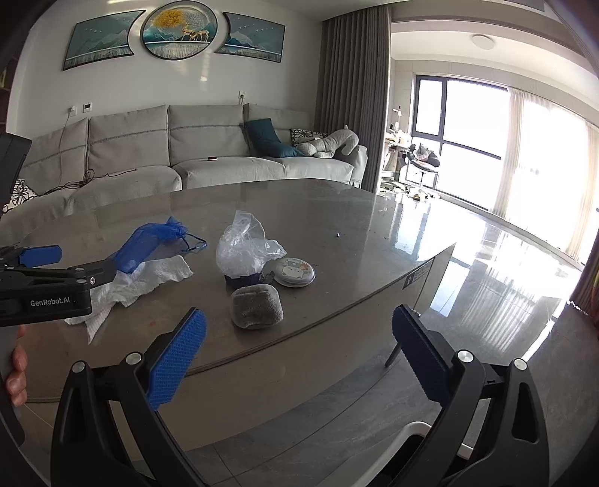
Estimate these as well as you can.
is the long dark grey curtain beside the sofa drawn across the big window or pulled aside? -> pulled aside
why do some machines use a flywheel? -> It stores rotational energy and smooths out changes in speed.
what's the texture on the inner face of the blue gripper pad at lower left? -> It's covered in a fine grid of small raised bumps or ridges.
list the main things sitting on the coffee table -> blue mesh bag, white tissue or cloth, clear plastic bag, round flat tin-like item, grey pouch-like lump, small dark item under the plastic bag
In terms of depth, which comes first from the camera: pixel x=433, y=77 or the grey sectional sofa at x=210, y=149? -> the grey sectional sofa at x=210, y=149
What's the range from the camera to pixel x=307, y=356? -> about 0.27 m
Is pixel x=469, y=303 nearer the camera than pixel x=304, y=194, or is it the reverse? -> pixel x=304, y=194
